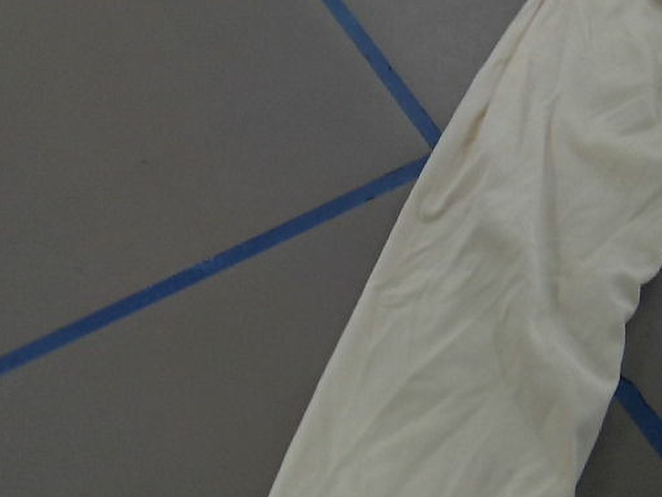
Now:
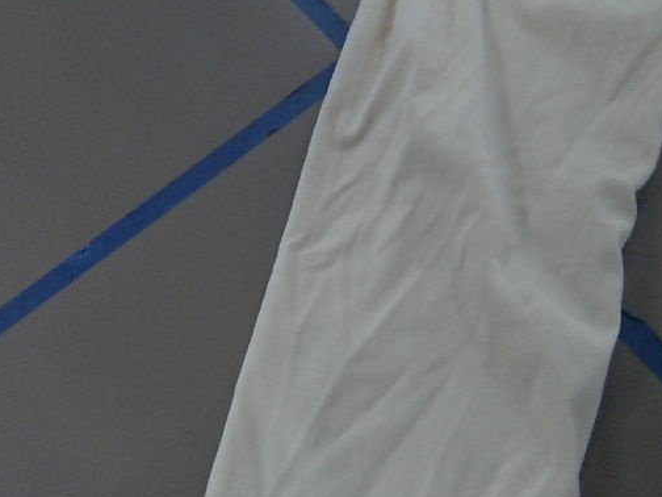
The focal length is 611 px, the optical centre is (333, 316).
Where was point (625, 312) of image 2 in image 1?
[622, 373]
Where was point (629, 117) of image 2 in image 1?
[644, 232]
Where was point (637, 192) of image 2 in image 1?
[642, 286]
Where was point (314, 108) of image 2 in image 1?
[405, 187]
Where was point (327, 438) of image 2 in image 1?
[384, 433]
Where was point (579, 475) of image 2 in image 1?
[576, 485]
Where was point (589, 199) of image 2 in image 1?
[607, 286]
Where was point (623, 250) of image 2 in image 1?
[626, 326]
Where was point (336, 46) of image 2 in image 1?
[429, 145]
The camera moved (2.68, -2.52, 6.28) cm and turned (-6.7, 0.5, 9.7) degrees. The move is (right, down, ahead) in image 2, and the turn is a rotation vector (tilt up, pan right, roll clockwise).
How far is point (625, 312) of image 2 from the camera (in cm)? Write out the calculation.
In image 1: (622, 373)
Lens distortion: small
With the camera's turn undone = (622, 373) rotated by (6.7, -0.5, -9.7) degrees = (615, 253)
Disparity in y = 253 - 312 = -59 px
Pixels from centre = 253 - 316 = -63 px
Depth = (focal length * move down - pixels from centre * move ahead) / disparity = (611 * (-2.52) - (-63) * 6.28) / (-59) = (-1539.72 - (-395.64)) / (-59) = -1144.08 / (-59) = 19.4 cm
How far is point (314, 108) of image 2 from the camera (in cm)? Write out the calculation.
In image 1: (405, 187)
Lens distortion: small
With the camera's turn undone = (405, 187) rotated by (6.7, -0.5, -9.7) degrees = (372, 100)
Disparity in x = 372 - 314 = 58 px
Pixels from centre = 372 - 333 = 39 px
Depth = (focal length * move right - pixels from centre * move ahead) / disparity = (611 * 2.68 - 39 * 6.28) / 58 = (1637.48 - 244.92) / 58 = 1392.56 / 58 = 24.0 cm
